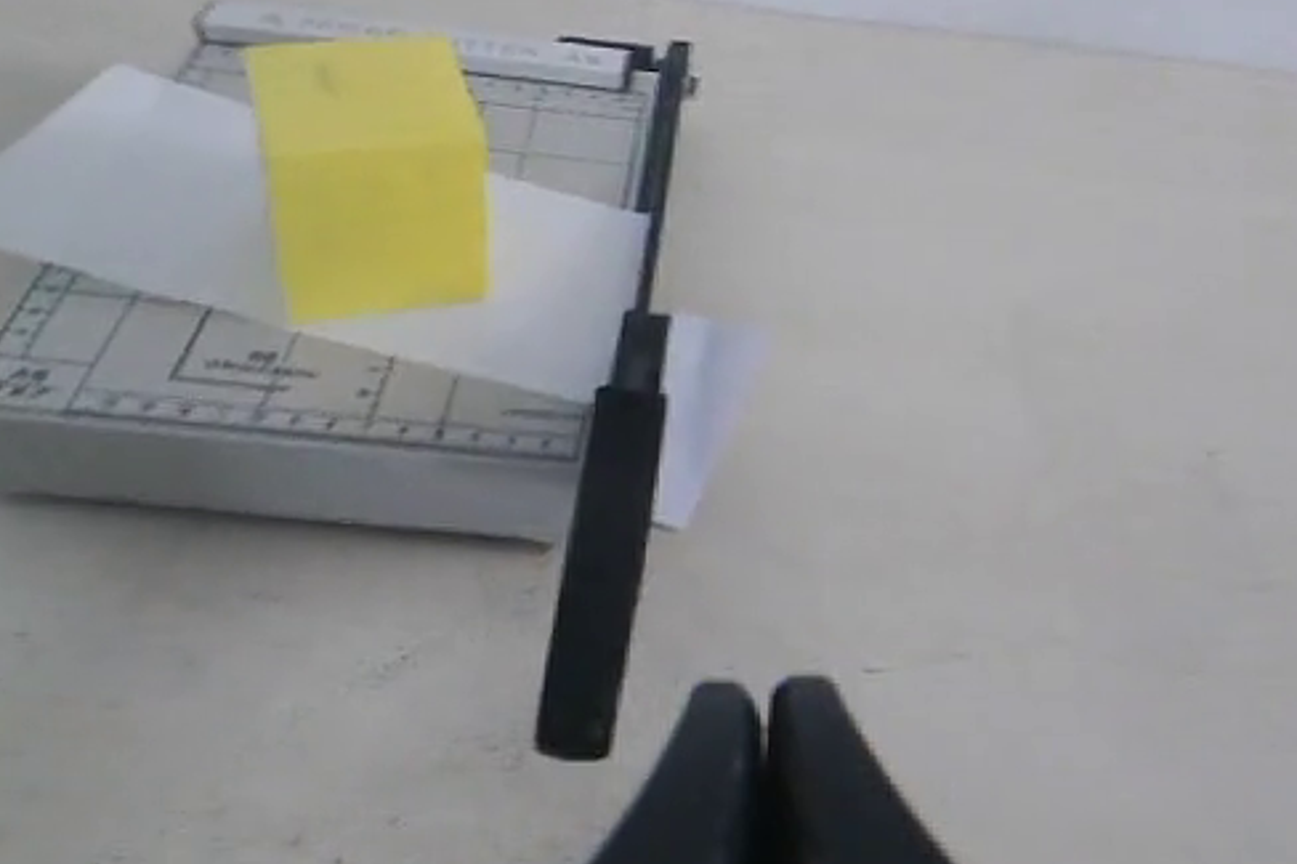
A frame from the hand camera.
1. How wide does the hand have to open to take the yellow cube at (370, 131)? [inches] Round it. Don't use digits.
Two inches.
